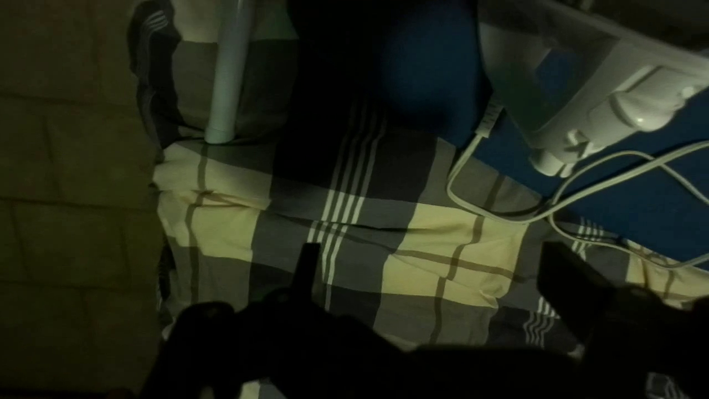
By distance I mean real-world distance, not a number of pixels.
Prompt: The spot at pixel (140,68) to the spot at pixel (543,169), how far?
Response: about 46.0 cm

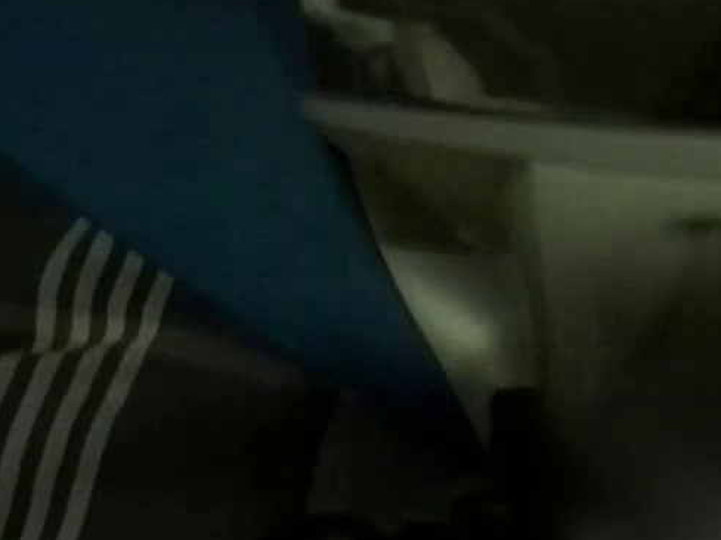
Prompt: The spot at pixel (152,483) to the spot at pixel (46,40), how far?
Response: about 13.3 cm

